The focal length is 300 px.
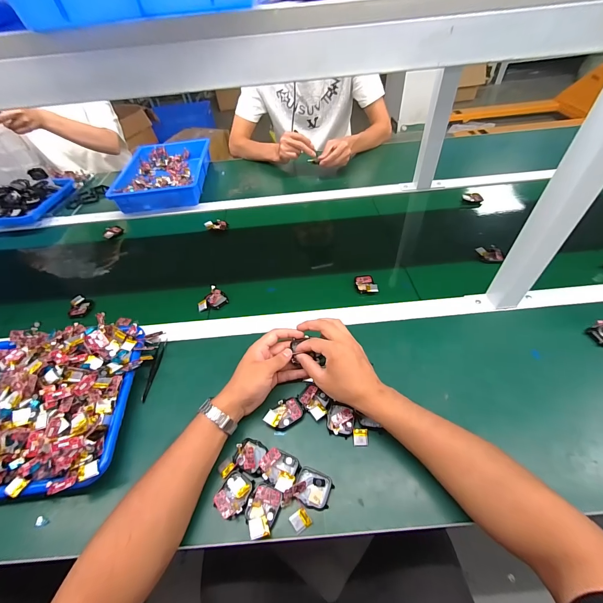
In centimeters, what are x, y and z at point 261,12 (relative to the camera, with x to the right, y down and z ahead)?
(-3.5, -25.5, 26.5)

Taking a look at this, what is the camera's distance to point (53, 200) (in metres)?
0.84

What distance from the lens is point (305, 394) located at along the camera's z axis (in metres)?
0.45

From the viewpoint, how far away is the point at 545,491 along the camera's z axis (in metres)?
0.30

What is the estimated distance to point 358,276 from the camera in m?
0.61

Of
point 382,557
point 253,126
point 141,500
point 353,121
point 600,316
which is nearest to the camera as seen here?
point 141,500

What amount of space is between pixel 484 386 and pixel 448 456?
16.1 cm

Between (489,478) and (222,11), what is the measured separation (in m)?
0.52

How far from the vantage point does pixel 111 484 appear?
41.4 cm

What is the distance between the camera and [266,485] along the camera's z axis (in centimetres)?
37.6

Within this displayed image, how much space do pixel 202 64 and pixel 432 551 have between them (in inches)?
30.80

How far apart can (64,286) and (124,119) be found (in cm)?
146.2

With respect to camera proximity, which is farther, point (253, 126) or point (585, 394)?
point (253, 126)

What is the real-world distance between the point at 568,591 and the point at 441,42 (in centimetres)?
50.4

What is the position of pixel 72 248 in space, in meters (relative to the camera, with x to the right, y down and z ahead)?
(-0.830, -0.193, 1.085)

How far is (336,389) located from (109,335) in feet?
1.28

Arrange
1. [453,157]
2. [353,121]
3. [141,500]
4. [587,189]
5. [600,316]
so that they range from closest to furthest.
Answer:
1. [141,500]
2. [587,189]
3. [600,316]
4. [353,121]
5. [453,157]

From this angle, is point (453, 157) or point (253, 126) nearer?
point (253, 126)

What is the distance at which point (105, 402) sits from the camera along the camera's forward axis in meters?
0.43

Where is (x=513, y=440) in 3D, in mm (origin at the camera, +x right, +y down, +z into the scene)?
(286, 188, 404)

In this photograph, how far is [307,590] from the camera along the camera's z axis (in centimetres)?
52.0

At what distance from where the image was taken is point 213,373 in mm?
564
